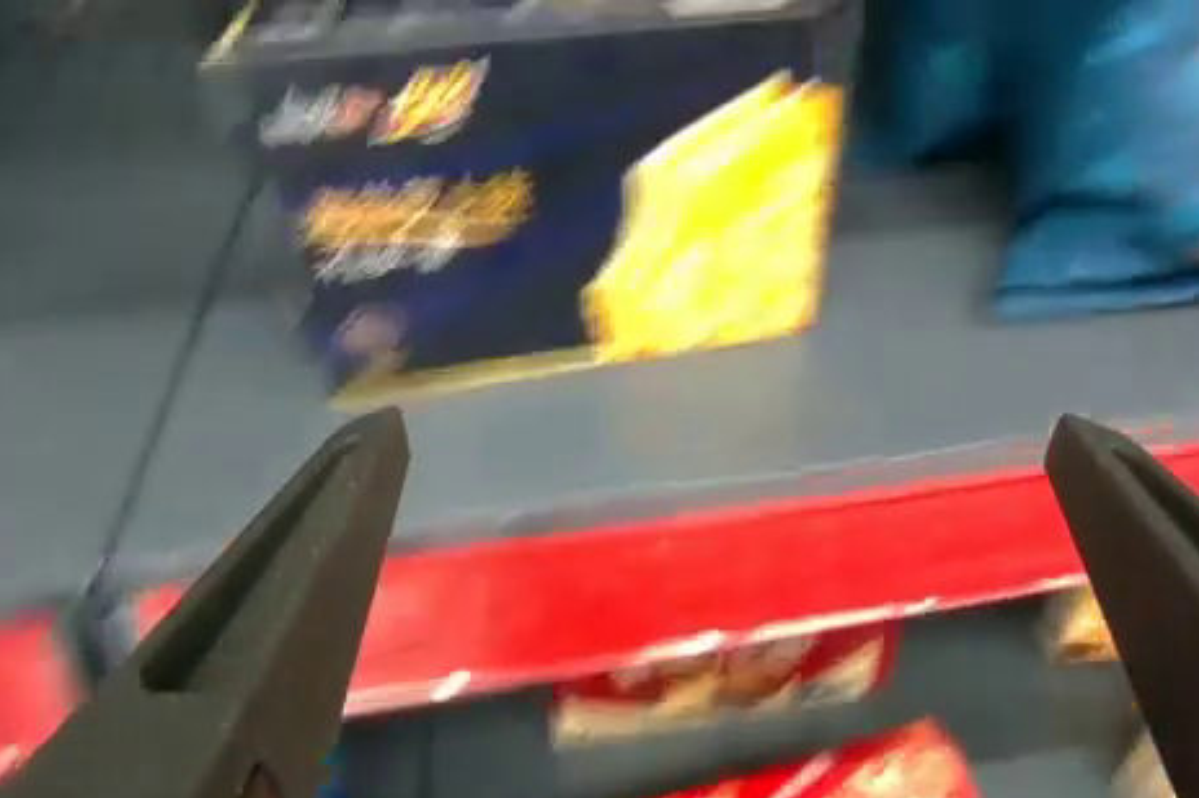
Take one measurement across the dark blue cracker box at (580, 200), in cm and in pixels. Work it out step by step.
Actual size ≈ 17.1 cm
Endpoints: (282, 200), (830, 200)
Size in the image = 830 - 282 = 548 px
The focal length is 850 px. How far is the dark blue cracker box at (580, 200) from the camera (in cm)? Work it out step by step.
Depth = focal length × actual size / size in the image = 850 × 17.1 / 548 = 26.5 cm
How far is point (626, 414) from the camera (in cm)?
28.3
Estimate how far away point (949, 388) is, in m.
0.286
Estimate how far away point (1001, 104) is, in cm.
38.3
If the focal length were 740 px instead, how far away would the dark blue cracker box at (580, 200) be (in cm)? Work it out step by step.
Depth = focal length × actual size / size in the image = 740 × 17.1 / 548 = 23.1 cm
